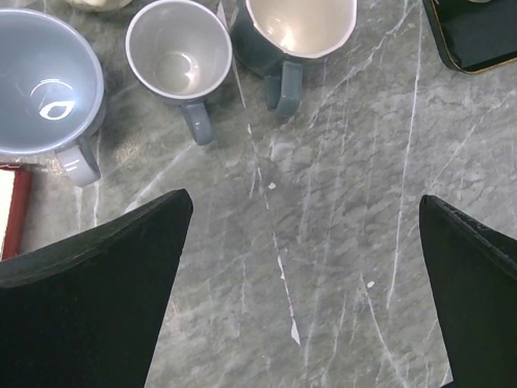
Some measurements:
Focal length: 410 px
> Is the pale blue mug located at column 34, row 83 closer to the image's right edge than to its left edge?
no
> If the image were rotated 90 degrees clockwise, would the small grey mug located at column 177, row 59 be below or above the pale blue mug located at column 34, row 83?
below
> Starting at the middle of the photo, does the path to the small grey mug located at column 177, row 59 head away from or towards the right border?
away from
